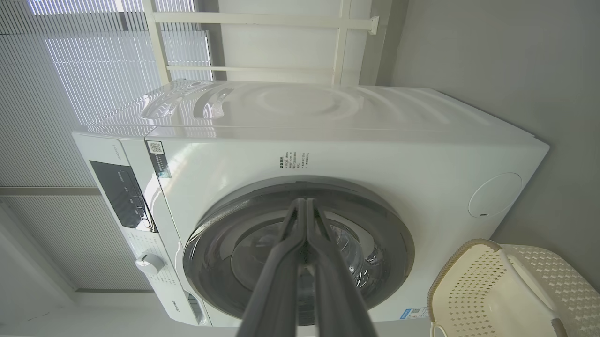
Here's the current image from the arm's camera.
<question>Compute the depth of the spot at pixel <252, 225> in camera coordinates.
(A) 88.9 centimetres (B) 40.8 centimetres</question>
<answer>(B) 40.8 centimetres</answer>
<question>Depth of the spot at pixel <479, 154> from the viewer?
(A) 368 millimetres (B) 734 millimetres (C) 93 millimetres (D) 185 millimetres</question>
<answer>(A) 368 millimetres</answer>
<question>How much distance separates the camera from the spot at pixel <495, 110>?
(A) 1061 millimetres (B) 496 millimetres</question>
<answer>(B) 496 millimetres</answer>
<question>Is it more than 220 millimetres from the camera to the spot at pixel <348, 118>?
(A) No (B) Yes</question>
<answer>(B) Yes</answer>
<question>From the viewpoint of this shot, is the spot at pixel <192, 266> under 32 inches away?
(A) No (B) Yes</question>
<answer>(B) Yes</answer>
